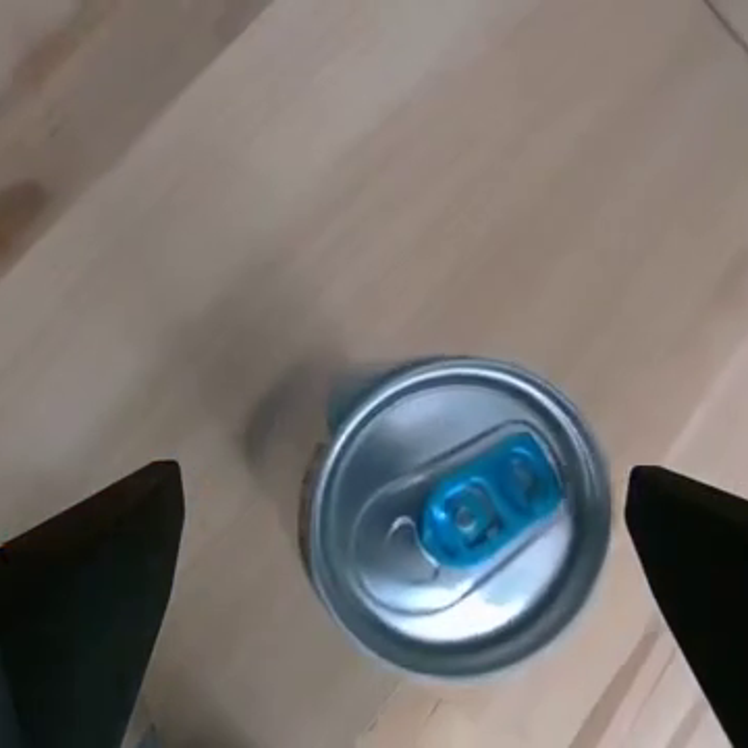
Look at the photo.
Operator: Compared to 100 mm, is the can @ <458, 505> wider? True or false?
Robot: false
